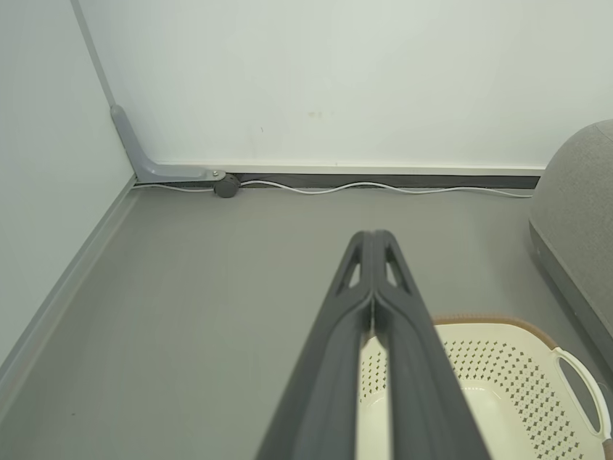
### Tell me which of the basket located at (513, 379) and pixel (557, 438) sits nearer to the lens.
pixel (557, 438)

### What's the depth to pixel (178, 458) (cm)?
about 49.6 cm

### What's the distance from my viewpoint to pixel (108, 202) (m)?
about 0.770 m

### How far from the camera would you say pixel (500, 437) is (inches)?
about 18.3 in

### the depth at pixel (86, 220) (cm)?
about 70.5 cm

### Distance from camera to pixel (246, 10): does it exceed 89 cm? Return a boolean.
false

